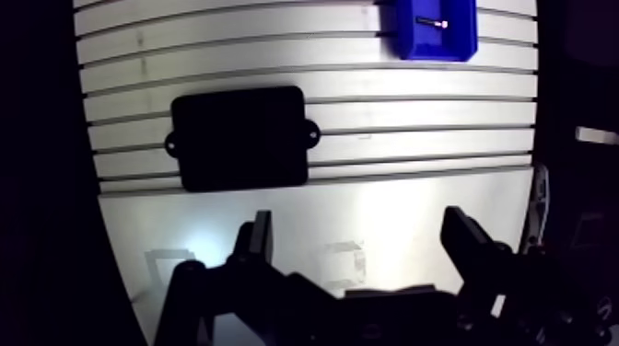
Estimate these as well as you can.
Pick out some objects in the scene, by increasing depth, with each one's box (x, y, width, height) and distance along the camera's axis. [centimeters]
- blue plastic bin: [396, 0, 82, 62], 46.0 cm
- black screw: [415, 17, 34, 12], 47.4 cm

